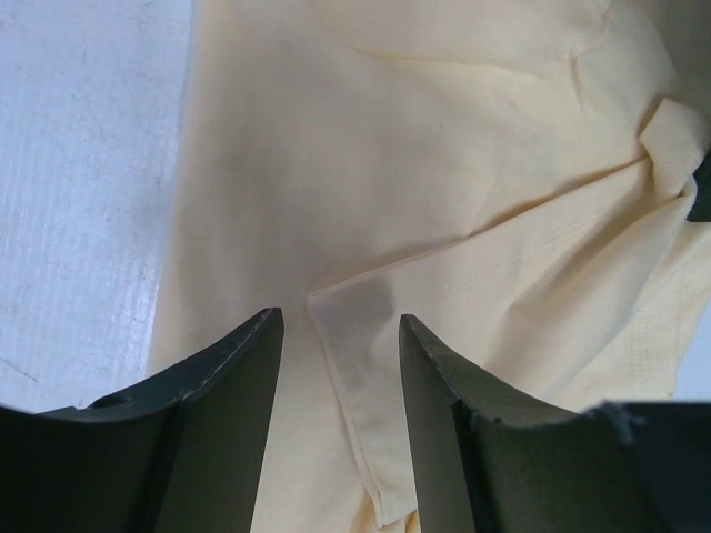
In this picture, how far from the camera is point x=381, y=511?
A) 35 millimetres
B) 112 millimetres
C) 201 millimetres
D) 62 millimetres
C)
In this picture, how far from the camera is the tan shirt at x=367, y=368?
A) 180 millimetres
B) 1902 millimetres
C) 395 millimetres
D) 866 millimetres
A)
In this picture, how far from the camera is point x=321, y=515?
A) 194 millimetres
B) 718 millimetres
C) 101 millimetres
D) 373 millimetres
A)
In this picture, how far from the camera is point x=194, y=190?
A) 272 millimetres
B) 43 millimetres
C) 147 millimetres
D) 79 millimetres
C)
